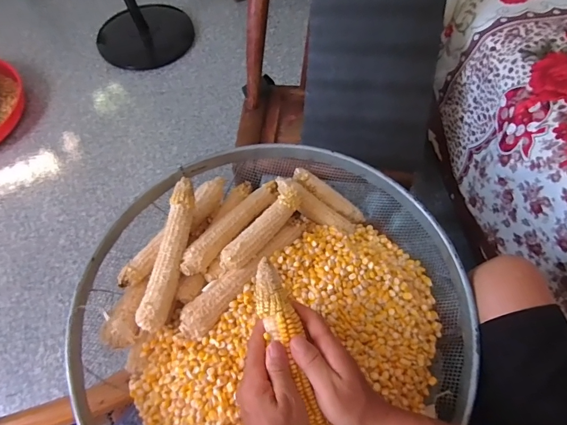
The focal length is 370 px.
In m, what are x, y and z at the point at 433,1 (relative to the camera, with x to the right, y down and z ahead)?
(0.268, -0.377, 0.666)

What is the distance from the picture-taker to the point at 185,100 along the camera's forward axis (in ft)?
4.229

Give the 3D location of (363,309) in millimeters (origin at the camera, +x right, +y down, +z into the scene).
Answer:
(107, 131, 503)

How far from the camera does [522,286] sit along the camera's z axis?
0.462 m

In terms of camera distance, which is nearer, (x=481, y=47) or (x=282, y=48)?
(x=481, y=47)

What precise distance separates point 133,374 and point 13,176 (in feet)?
3.187

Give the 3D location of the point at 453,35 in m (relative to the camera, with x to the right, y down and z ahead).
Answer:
(0.347, -0.362, 0.761)

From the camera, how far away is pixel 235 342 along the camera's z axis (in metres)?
0.490

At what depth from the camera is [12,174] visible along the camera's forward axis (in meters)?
1.154

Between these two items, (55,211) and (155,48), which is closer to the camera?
(55,211)

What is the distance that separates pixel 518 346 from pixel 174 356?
0.429 m

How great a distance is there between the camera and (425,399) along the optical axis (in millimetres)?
470

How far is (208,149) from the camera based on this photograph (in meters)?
1.190

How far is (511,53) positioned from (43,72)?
1478 mm

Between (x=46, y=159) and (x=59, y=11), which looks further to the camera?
(x=59, y=11)

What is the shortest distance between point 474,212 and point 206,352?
0.611 meters

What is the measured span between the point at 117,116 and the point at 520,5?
3.778ft

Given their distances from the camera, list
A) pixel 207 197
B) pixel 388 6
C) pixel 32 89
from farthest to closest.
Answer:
1. pixel 32 89
2. pixel 388 6
3. pixel 207 197

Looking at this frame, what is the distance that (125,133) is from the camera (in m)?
1.221

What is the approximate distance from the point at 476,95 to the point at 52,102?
4.323ft

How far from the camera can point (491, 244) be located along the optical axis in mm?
755

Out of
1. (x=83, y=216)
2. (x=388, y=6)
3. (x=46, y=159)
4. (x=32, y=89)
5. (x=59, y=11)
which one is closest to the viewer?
(x=388, y=6)

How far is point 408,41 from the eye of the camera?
0.688 m
